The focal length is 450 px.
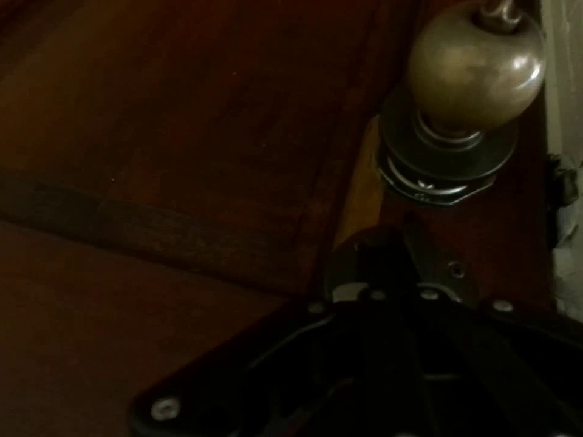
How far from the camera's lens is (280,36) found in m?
0.322

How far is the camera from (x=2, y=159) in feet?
0.816

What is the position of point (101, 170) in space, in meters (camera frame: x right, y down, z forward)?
(-0.103, -0.026, 0.246)

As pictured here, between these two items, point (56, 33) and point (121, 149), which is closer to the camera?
point (121, 149)

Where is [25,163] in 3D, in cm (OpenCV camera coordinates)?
(-14.6, -3.0, 24.7)

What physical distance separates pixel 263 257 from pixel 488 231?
10.6 cm

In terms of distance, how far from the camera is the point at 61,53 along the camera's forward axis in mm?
305

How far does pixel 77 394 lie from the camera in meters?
0.163

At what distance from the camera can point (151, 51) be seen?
30.9cm

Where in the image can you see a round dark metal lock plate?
(425, 258)

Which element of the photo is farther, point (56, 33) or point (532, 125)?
point (56, 33)

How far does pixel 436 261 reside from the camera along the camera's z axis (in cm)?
18.2

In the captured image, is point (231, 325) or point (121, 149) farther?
point (121, 149)

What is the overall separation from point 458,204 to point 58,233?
0.195m

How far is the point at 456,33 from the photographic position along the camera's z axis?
16.7cm

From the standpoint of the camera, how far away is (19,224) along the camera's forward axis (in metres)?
0.222

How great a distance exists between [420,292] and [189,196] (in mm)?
144

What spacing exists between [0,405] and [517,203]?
233mm
